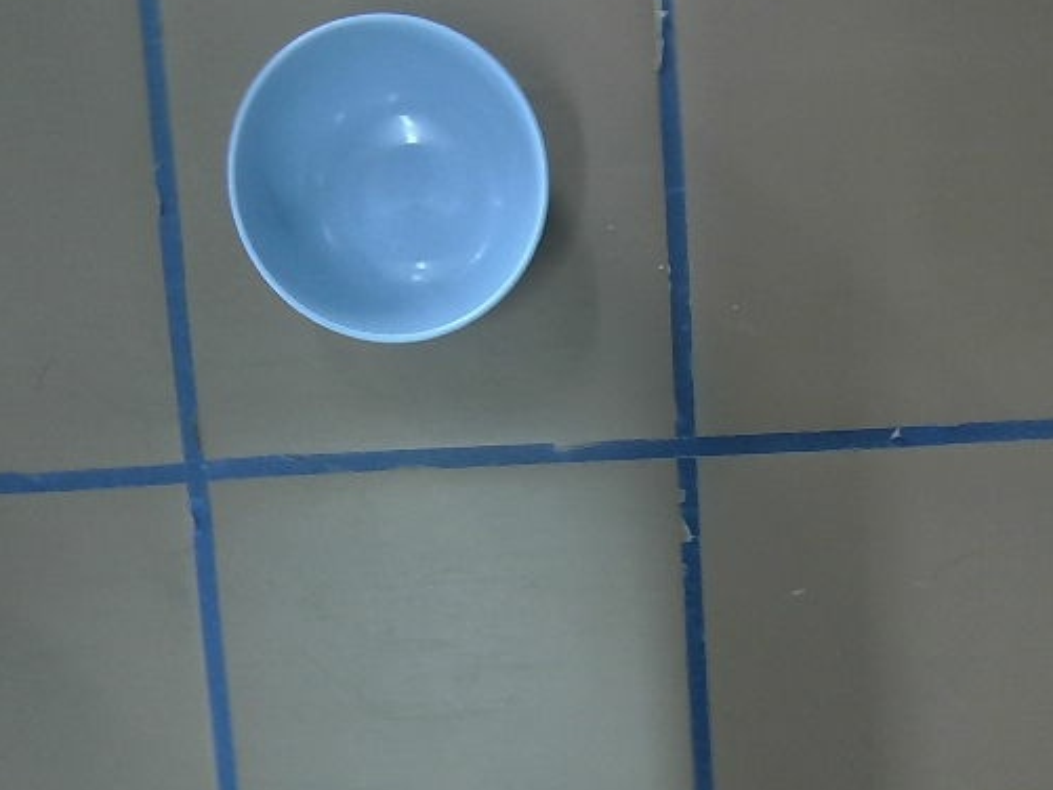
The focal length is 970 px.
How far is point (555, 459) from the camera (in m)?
0.477
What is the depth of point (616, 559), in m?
0.482
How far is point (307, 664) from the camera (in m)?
0.489
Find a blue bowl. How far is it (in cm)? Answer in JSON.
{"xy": [387, 171], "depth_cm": 45.3}
